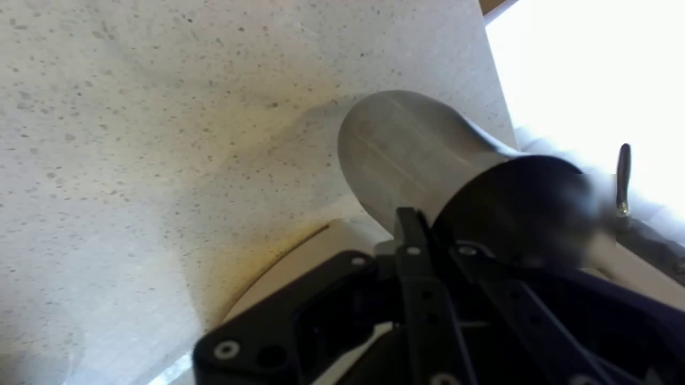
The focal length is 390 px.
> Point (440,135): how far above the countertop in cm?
Measured up from the countertop, point (440,135) is at 13.5 cm.
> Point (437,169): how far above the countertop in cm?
Measured up from the countertop, point (437,169) is at 15.3 cm.
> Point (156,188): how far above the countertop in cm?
Point (156,188) is 0.0 cm above the countertop.
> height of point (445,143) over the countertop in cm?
Point (445,143) is 14.1 cm above the countertop.
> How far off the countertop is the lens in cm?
The camera is 27.1 cm above the countertop.
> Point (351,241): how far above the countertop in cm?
Relative to the countertop, the height of point (351,241) is 3.3 cm.
